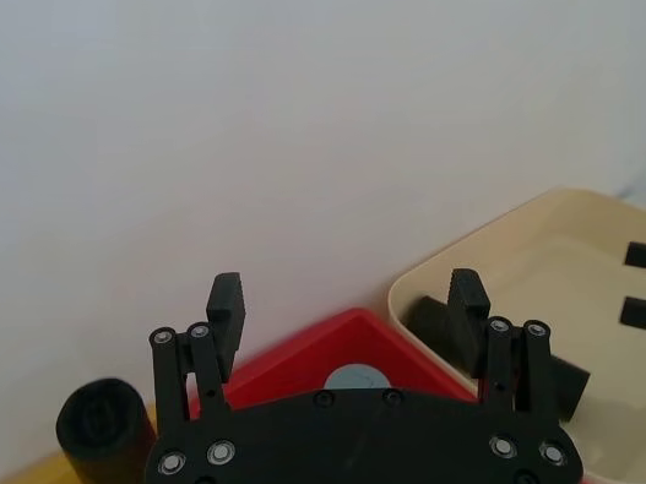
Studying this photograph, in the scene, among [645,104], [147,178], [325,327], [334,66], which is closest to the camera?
[147,178]

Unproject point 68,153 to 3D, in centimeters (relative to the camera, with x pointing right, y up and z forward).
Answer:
(-12.3, 4.3, 23.3)

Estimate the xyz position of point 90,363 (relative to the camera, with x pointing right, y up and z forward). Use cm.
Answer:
(-14.4, -7.5, 29.8)

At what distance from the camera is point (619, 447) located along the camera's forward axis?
0.434 m

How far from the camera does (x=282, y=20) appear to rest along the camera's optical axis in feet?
0.889

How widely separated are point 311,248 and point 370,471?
0.276 meters

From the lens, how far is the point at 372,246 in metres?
0.432

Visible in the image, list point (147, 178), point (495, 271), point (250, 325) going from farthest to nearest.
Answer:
point (495, 271) > point (250, 325) > point (147, 178)

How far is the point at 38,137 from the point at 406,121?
0.257 metres

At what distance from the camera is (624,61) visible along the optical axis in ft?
1.880

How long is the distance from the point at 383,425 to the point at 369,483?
1.5cm

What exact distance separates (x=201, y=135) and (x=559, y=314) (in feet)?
1.609

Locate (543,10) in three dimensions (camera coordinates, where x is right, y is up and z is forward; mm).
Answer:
(196, 206, 422)

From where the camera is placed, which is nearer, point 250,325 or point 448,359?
point 250,325

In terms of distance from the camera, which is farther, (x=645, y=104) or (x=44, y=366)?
(x=645, y=104)

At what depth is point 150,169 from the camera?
0.264 m

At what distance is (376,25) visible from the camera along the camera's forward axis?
314 mm

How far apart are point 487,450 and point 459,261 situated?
43.6 cm

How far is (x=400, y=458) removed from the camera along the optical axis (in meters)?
0.112

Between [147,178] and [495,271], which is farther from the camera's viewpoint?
[495,271]

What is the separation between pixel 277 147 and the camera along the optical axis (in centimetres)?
31.3

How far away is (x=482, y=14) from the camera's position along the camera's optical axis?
37.4 cm

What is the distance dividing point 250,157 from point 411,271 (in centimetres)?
22.9
